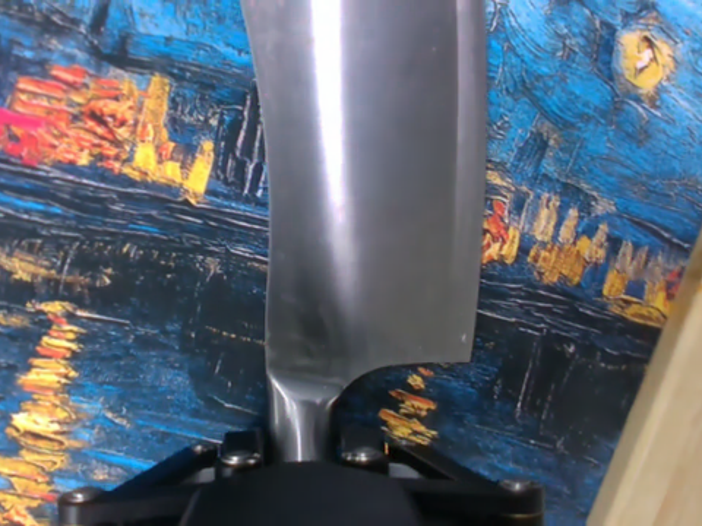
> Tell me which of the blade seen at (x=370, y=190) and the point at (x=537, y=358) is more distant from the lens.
point at (x=537, y=358)
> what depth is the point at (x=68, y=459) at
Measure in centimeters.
24.9
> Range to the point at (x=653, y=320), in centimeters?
27.6
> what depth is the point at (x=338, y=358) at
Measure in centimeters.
23.3
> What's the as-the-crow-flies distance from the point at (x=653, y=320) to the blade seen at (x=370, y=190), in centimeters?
13.8
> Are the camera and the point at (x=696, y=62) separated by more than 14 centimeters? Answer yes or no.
yes
